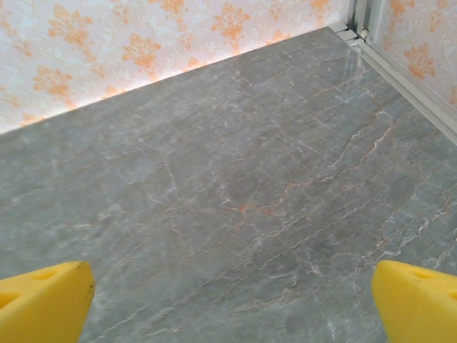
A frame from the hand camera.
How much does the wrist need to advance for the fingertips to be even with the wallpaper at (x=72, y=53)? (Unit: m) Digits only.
0.363
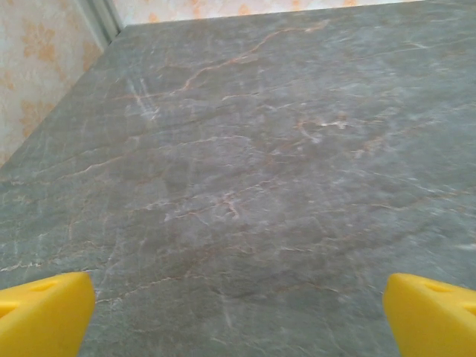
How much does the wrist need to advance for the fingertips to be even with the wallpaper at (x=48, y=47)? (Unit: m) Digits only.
0.340
